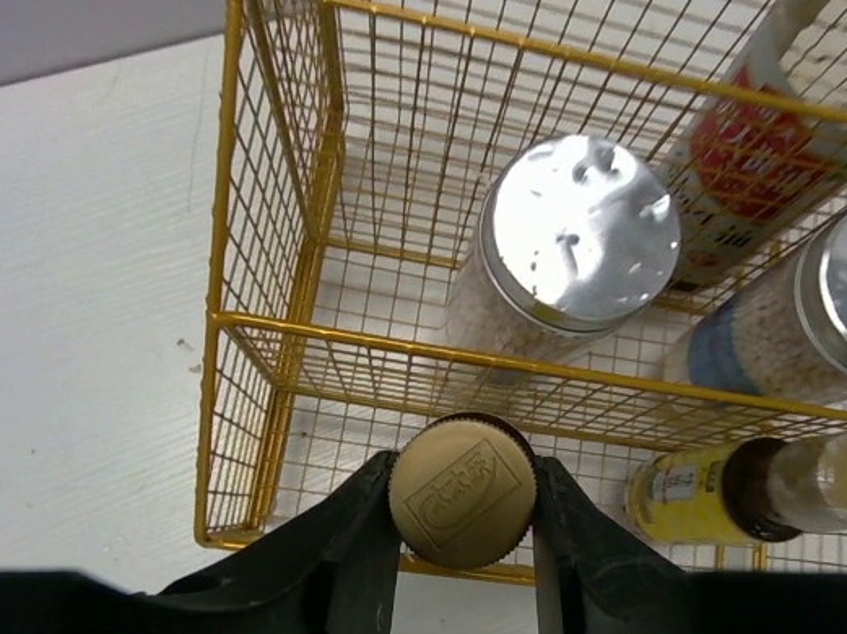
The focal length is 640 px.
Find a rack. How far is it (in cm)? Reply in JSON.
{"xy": [335, 117], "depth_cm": 32.4}
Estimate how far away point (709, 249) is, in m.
0.284
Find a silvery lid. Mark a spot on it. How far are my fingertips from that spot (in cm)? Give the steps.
Where the fingertips would meet: pixel (468, 468), depth ~ 14.9 cm
Silvery lid: pixel (577, 226), depth ~ 18.2 cm
Forward = object depth - fingertip depth = 18.2 - 14.9 = 3.3 cm
Right of the fingertips ~ 3.0 cm
Down from the fingertips ~ -6.5 cm
Total distance = sqrt(forward**2 + right**2 + down**2) = sqrt(3.3**2 + 3.0**2 + (-6.5)**2) = 7.9 cm
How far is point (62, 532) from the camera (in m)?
0.314
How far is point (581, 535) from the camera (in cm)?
9.4
